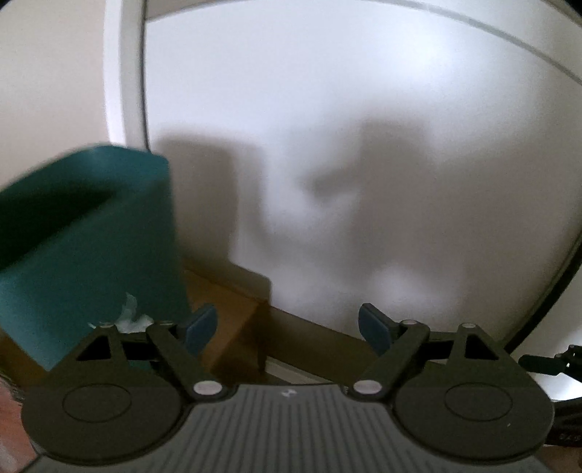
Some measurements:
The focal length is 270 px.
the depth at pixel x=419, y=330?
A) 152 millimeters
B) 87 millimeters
B) 87 millimeters

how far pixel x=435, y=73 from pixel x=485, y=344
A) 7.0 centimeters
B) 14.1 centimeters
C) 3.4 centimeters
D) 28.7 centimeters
D) 28.7 centimeters

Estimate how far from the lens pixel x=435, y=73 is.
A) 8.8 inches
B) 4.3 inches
A) 8.8 inches

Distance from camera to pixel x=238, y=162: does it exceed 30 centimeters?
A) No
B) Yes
B) Yes

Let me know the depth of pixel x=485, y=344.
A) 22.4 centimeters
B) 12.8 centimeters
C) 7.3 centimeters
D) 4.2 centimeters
C) 7.3 centimeters

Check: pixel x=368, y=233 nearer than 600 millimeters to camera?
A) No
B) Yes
B) Yes

